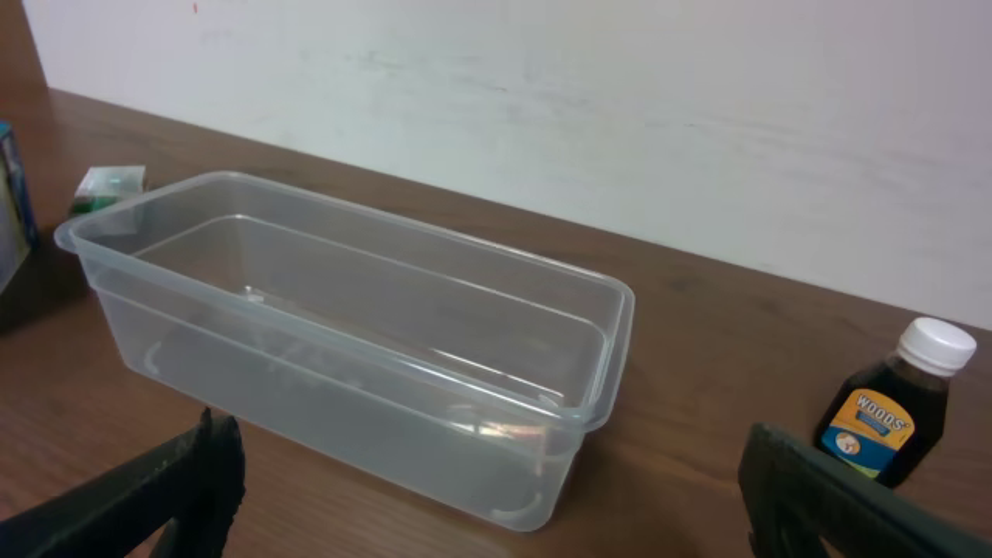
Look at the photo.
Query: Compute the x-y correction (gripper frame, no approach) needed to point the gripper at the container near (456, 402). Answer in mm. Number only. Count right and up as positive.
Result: [-17, -79]
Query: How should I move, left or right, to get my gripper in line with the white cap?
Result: right
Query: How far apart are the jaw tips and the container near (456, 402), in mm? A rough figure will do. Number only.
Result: 142
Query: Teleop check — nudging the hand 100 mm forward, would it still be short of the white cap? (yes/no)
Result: yes
